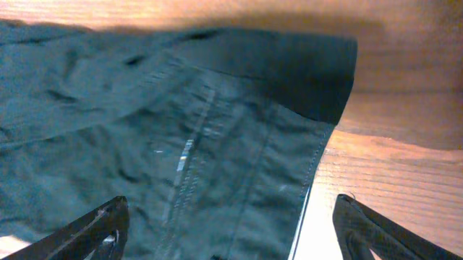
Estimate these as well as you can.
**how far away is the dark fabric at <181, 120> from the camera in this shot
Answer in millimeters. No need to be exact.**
192mm

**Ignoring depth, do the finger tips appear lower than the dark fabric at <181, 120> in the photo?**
Yes

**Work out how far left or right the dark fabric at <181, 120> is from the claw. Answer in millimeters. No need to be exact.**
Left: 40mm

